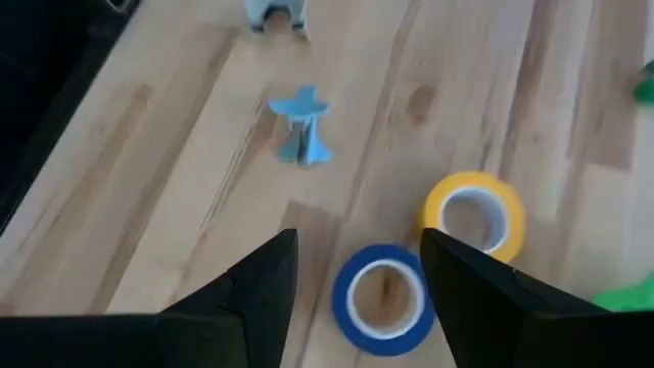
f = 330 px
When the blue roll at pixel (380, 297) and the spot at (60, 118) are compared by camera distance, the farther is the spot at (60, 118).
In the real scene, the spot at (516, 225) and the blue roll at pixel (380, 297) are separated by 9.5 cm, point to point.
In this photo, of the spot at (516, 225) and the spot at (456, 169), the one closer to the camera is the spot at (516, 225).
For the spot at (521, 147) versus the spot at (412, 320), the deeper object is the spot at (521, 147).
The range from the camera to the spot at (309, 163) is 23.5 cm.
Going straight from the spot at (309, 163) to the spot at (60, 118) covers 20.0 cm.
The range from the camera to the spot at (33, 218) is 23.6 cm.
